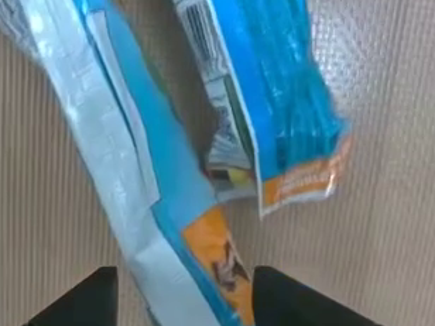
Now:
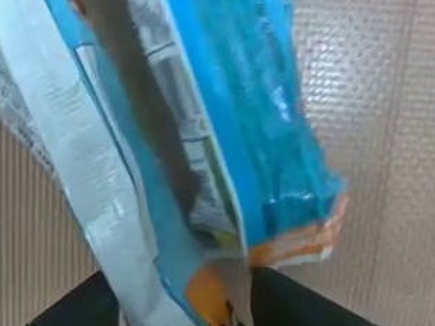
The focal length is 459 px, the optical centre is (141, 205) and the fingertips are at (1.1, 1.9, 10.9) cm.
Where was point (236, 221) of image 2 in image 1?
[251, 155]
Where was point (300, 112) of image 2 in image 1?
[310, 50]
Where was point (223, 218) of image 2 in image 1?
[240, 152]
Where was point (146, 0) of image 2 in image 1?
out of view
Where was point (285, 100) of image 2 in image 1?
[298, 41]
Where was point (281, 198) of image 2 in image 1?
[292, 133]
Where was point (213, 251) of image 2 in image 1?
[226, 192]
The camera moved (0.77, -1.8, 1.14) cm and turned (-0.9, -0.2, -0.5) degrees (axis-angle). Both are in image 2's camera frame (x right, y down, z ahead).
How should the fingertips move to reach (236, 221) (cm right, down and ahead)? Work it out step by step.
In image 1: (251, 155)
Lens distortion: small
With the camera's turn undone = (251, 155) rotated by (0.9, 0.2, 0.5) degrees = (253, 149)
Disparity in y = 149 - 221 = -72 px
Pixels from centre = 149 - 205 = -56 px
Depth = (focal length × move down - pixels from centre × move ahead) / disparity = (459 × (-1.8) - (-56) × 1.14) / (-72) = (-826.2 - (-63.84)) / (-72) = -762.36 / (-72) = 10.6 cm
Right of the camera = (x - centre x) × depth / focal length = (236 - 141) × 10.6 / 459 = 2.2 cm
Down from the camera = (y - centre y) × depth / focal length = (221 - 205) × 10.6 / 459 = 0.4 cm
Offset = (right, down, depth) - fingertips = (2.2, 0.4, 10.6) - (1.1, 1.9, 10.9) = (1.1, -1.5, -0.3) cm
Between the fingers? maybe
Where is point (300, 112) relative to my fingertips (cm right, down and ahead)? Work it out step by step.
In image 1: (310, 50)
Lens distortion: small
With the camera's turn undone = (310, 50) rotated by (0.9, 0.2, 0.5) degrees = (314, 43)
Disparity in y = 43 - 112 = -69 px
Pixels from centre = 43 - 205 = -162 px
Depth = (focal length × move down - pixels from centre × move ahead) / disparity = (459 × (-1.8) - (-162) × 1.14) / (-69) = (-826.2 - (-184.68)) / (-69) = -641.52 / (-69) = 9.3 cm
Right of the camera = (x - centre x) × depth / focal length = (300 - 141) × 9.3 / 459 = 3.2 cm
Down from the camera = (y - centre y) × depth / focal length = (112 - 205) × 9.3 / 459 = -1.9 cm
Offset = (right, down, depth) - fingertips = (3.2, -1.9, 9.3) - (1.1, 1.9, 10.9) = (2.1, -3.8, -1.6) cm
Between the fingers? no
